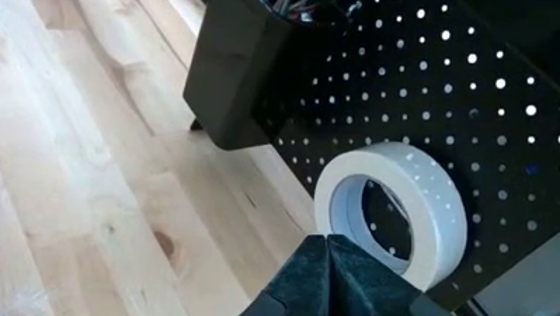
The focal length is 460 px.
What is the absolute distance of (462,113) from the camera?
304 millimetres

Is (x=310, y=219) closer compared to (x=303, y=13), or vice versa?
(x=303, y=13)

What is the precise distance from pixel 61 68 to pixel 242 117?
214 mm

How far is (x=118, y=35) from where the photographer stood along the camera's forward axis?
528 millimetres

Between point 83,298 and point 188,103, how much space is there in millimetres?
184

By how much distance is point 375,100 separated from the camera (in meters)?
0.346

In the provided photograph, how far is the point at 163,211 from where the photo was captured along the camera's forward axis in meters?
0.379

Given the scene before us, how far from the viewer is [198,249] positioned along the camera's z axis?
1.197 ft

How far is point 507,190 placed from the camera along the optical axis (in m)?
0.289

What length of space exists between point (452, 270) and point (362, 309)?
26.3 centimetres

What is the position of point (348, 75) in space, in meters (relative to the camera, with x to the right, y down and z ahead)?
(0.054, -0.065, 0.359)

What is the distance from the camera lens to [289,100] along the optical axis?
0.382 metres

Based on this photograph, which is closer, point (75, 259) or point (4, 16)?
point (75, 259)

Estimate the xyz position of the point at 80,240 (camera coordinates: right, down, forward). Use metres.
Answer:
(-0.147, 0.061, 0.332)

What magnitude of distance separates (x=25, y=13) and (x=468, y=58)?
17.80 inches

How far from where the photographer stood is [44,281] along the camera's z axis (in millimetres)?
302

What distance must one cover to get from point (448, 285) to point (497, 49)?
165 mm

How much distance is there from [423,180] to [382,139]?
6.5cm

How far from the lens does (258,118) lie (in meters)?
0.380

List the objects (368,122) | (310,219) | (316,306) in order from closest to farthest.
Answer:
(316,306) → (368,122) → (310,219)

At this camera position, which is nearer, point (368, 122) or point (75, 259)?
point (75, 259)

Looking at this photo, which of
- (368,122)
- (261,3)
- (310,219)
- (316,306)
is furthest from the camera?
(310,219)

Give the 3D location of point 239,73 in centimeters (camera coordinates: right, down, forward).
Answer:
(-3.1, -6.4, 34.6)
